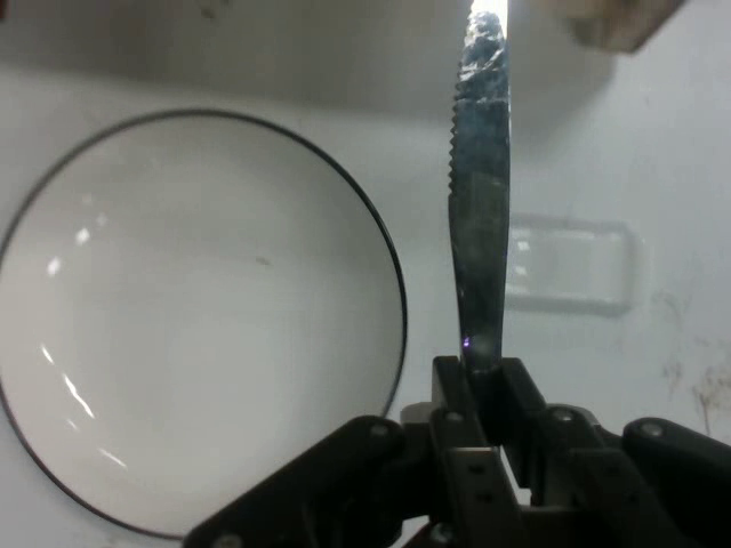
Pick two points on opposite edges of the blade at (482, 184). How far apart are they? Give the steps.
Actual span ≈ 1.4 cm
Opposite edges: (450, 184), (509, 185)
Span in the image = sqrt((509 - 450)^2 + (185 - 184)^2) = 59 px
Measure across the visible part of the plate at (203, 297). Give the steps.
Actual span ≈ 18.4 cm
Opposite edges: (9, 414), (366, 196)
Span in the image = sqrt((366 - 9)^2 + (414 - 196)^2) = 418 px
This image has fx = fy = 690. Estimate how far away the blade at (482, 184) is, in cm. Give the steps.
Depth = focal length * actual span / span in the image = 690 * 1.4 / 59 = 16.4 cm
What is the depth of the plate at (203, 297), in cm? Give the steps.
Depth = focal length * actual span / span in the image = 690 * 18.4 / 418 = 30.4 cm
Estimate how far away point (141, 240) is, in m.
0.320
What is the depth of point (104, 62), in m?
0.328
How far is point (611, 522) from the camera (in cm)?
9.6
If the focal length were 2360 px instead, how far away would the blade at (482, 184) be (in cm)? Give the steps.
Depth = focal length * actual span / span in the image = 2360 * 1.4 / 59 = 56.0 cm
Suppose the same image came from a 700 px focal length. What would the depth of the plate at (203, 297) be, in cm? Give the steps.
Depth = focal length * actual span / span in the image = 700 * 18.4 / 418 = 30.8 cm
